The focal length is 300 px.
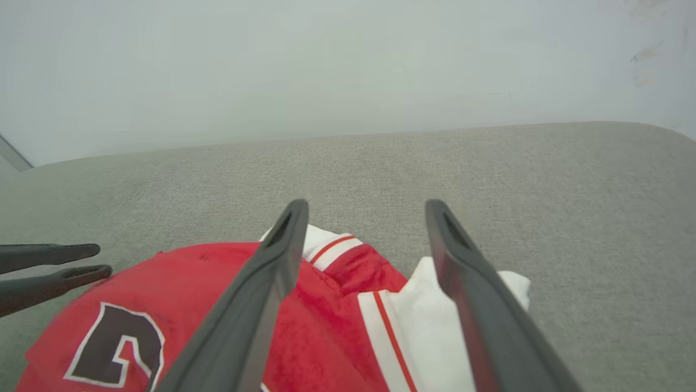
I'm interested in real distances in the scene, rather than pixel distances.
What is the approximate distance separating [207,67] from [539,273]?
59.8 cm

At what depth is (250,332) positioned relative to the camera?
6.5 cm

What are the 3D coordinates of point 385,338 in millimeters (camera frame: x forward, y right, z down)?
(176, 22, 84)

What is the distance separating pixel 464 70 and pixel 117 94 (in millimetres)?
684

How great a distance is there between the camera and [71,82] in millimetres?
606

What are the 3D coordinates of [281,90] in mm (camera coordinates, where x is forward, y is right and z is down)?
(555, -125, -198)

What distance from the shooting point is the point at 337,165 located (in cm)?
34.9

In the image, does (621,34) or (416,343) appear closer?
(416,343)

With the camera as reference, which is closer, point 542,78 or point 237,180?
point 237,180

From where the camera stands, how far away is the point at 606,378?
15.5cm

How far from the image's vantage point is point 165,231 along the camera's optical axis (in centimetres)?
30.6

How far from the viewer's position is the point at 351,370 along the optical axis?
161 millimetres

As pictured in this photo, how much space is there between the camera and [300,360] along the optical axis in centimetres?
16.6

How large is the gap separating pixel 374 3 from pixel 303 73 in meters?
0.165

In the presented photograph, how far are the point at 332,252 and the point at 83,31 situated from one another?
2.158ft

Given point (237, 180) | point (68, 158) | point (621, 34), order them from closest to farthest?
point (237, 180) → point (621, 34) → point (68, 158)

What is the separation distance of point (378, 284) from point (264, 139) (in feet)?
1.645

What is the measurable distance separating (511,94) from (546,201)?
0.325m

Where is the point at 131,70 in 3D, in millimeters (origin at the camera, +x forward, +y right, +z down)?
(569, -416, -242)

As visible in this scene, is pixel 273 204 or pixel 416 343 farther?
pixel 273 204

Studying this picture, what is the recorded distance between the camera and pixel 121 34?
1.722 feet

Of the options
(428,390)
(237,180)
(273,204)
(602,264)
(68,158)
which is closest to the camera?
(428,390)

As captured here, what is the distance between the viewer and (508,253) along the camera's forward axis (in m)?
0.222
